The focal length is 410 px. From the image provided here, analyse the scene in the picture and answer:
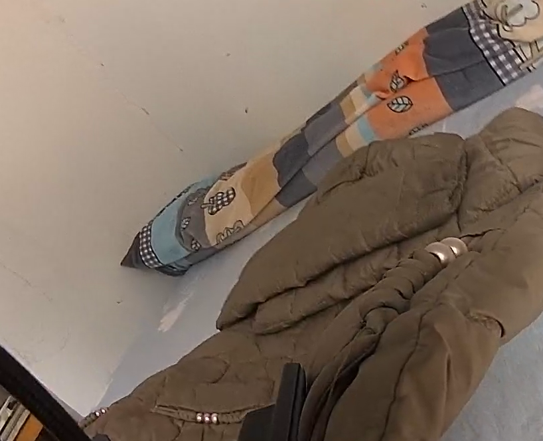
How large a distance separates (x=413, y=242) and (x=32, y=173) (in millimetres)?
1251

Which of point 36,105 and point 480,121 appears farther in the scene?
point 36,105

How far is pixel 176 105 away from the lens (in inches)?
61.95

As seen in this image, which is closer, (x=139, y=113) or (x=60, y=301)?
(x=60, y=301)

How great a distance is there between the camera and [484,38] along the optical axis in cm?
65.4

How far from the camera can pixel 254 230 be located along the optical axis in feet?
3.656

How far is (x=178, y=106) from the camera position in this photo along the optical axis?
1.573 meters

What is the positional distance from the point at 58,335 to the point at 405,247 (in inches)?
40.63

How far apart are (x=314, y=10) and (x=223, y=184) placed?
627 millimetres

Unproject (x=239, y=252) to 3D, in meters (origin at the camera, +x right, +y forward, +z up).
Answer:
(-0.085, 1.076, -0.082)

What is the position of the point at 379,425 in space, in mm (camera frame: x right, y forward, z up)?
(21, 71, -40)

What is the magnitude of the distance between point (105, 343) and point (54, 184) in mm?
552

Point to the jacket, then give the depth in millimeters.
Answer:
(399, 244), 409 millimeters

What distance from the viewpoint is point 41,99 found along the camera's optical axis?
51.71 inches

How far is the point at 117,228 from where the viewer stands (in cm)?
134.0

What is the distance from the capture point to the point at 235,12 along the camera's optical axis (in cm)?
127.7

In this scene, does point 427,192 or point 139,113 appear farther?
point 139,113

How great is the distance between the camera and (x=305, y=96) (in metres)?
1.372
